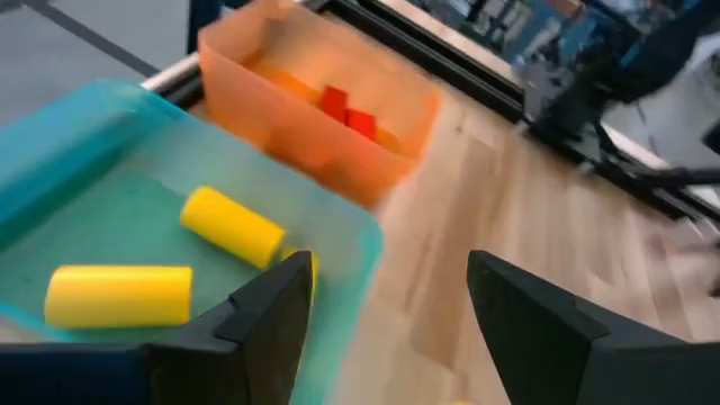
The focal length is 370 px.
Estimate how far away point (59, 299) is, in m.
0.169
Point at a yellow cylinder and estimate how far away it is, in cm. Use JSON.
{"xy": [101, 296], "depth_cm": 17.5}
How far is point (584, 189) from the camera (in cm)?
47.1
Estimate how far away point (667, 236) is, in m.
0.484
